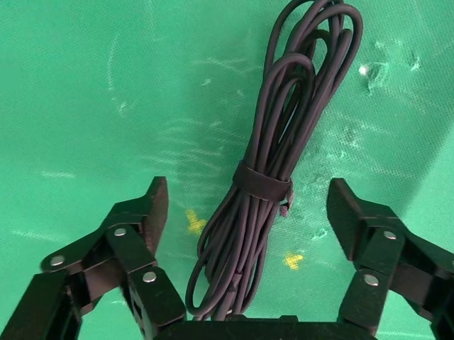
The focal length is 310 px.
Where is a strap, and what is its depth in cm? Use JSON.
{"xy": [262, 184], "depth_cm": 14.6}
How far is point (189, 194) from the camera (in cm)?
17.9
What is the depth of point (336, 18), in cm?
13.6
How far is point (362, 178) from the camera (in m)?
0.176
